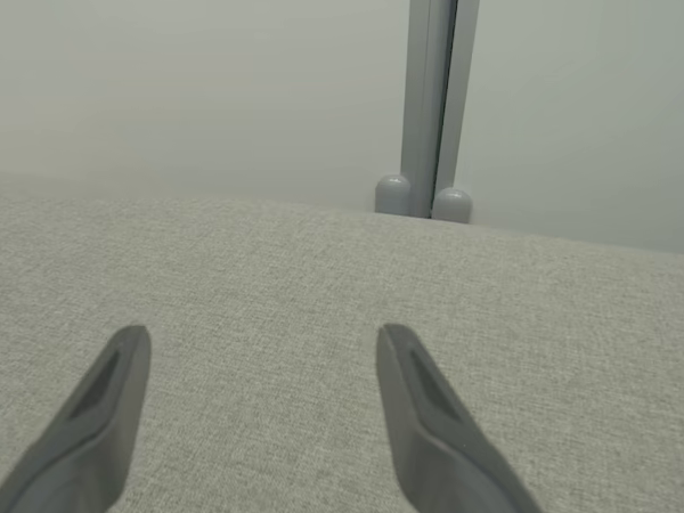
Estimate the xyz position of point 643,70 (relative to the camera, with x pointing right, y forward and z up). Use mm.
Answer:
(246, 513, 153)

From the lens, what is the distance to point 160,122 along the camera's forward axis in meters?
0.700

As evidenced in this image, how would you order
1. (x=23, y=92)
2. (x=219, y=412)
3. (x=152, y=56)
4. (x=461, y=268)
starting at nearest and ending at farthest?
1. (x=219, y=412)
2. (x=461, y=268)
3. (x=152, y=56)
4. (x=23, y=92)

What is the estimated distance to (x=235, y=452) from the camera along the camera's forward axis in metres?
0.186

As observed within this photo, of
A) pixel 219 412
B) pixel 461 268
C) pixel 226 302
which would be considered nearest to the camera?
pixel 219 412

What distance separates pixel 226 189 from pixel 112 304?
491 mm

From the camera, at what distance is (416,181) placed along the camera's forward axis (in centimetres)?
65.3

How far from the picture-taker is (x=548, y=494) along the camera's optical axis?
0.179 metres

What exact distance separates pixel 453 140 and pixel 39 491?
1.887 ft

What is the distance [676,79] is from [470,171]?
0.184 m

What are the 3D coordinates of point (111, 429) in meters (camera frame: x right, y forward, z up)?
(-0.033, 0.075, -0.025)

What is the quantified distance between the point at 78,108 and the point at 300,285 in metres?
0.601

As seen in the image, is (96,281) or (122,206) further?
(122,206)

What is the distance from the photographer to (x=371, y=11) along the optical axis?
1.849 ft

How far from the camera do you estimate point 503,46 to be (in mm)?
535

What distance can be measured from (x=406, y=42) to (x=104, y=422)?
1.822ft

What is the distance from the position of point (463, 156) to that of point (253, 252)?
0.363m

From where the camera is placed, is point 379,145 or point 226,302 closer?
point 226,302

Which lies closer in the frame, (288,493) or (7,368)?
(288,493)

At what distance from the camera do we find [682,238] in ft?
1.893

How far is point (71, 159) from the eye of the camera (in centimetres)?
78.1

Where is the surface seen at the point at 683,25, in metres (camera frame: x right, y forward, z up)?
(0.263, 0.486, 0.179)

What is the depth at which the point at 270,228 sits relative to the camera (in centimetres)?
32.5
